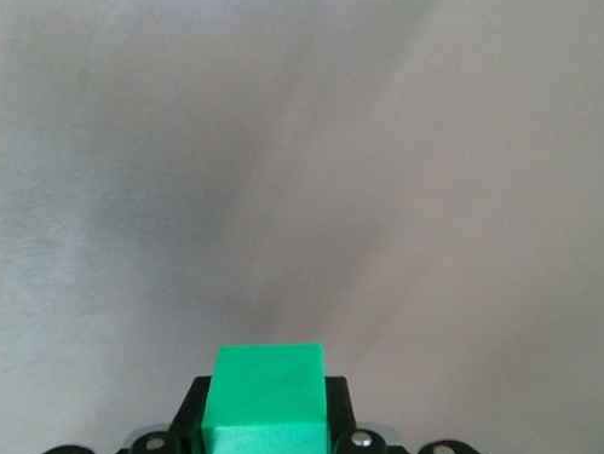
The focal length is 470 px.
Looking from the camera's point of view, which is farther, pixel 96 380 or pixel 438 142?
pixel 96 380

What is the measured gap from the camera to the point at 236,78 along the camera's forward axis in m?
0.232

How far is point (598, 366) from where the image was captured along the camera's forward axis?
42.1 cm

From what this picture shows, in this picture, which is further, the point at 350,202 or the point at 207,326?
the point at 207,326

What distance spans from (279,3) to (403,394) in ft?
1.007

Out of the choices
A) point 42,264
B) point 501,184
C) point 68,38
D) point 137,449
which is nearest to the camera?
point 137,449

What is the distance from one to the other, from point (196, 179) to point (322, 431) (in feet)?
0.542

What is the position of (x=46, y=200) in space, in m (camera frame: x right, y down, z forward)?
(-0.133, -0.014, 0.242)

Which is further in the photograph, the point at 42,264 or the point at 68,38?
the point at 42,264

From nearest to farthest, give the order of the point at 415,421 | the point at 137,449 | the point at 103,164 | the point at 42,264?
the point at 137,449
the point at 103,164
the point at 42,264
the point at 415,421

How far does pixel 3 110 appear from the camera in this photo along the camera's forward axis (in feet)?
0.711

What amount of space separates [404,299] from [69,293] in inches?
8.52

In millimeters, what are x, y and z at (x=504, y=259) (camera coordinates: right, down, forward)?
(143, 23, 330)

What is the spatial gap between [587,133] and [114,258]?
0.297m

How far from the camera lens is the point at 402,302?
0.330 meters

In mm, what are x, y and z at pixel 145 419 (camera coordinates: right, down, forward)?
(-113, 140, 337)

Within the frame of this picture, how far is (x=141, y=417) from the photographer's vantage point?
13.18 inches

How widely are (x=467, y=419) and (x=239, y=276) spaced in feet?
0.886

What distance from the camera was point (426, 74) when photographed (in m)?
0.251

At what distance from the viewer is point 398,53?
9.53 inches

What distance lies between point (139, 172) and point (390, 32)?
0.483 feet

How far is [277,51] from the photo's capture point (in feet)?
0.753

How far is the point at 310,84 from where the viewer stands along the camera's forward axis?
0.241m
